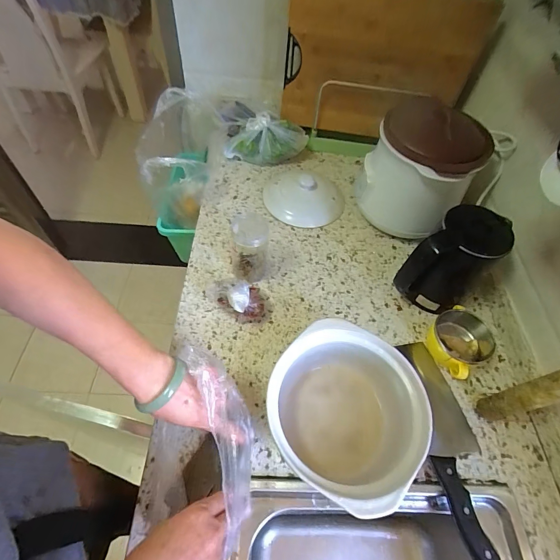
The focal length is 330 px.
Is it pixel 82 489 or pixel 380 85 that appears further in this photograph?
pixel 380 85

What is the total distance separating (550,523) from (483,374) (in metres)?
0.205

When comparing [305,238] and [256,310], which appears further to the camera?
[305,238]

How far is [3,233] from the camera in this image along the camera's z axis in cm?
31.9

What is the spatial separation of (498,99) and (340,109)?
0.325m

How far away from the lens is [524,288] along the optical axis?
57.9 centimetres

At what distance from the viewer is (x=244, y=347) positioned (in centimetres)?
55.9

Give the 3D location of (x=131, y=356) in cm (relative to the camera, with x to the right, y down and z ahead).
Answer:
(-15.3, 7.9, 34.4)

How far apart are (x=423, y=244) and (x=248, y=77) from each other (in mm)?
640

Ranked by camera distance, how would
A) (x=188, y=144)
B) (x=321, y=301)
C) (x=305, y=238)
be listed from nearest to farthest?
(x=321, y=301) → (x=305, y=238) → (x=188, y=144)

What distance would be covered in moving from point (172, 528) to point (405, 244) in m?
0.634

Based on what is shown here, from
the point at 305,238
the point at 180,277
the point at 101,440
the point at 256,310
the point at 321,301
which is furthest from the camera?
the point at 180,277

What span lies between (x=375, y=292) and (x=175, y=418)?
1.405ft

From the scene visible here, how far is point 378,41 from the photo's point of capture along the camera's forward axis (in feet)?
2.420

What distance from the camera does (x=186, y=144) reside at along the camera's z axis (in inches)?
34.91

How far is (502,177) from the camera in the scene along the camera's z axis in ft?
2.165

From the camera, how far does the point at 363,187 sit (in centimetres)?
68.2

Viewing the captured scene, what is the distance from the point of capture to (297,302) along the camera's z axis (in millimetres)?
618

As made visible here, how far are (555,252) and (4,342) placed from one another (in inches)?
72.64

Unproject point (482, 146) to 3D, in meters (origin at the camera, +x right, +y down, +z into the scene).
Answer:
(0.344, -0.227, 0.566)

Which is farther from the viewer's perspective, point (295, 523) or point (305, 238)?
point (305, 238)

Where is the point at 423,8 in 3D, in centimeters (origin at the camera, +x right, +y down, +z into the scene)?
(28.7, -54.2, 66.6)

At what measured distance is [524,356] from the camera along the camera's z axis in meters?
0.557
